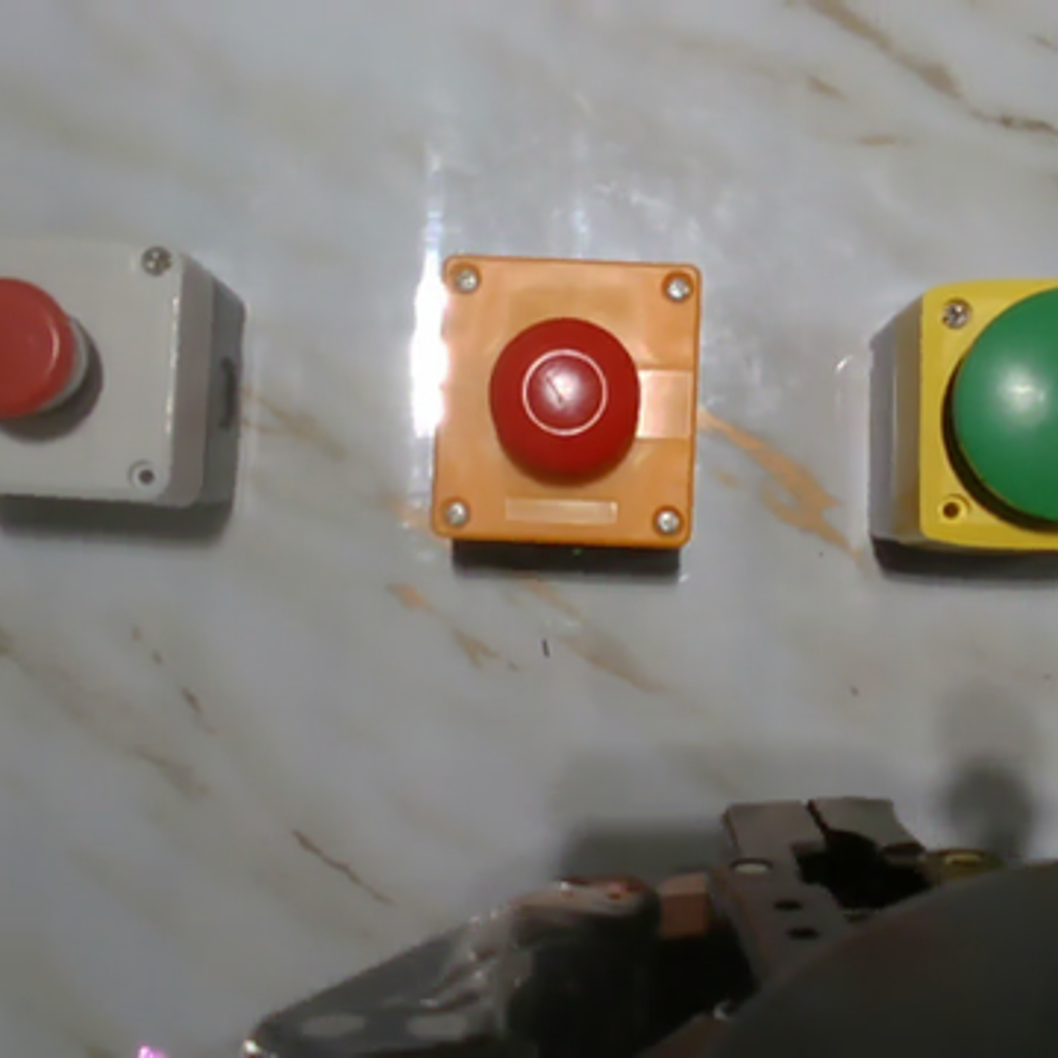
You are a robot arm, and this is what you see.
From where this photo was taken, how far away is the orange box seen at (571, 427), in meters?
0.341 m.
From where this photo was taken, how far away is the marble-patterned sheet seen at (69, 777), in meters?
0.425 m.
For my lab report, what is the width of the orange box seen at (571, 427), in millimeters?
68 mm.
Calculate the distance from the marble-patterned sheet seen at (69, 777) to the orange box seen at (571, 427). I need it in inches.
8.2 in.
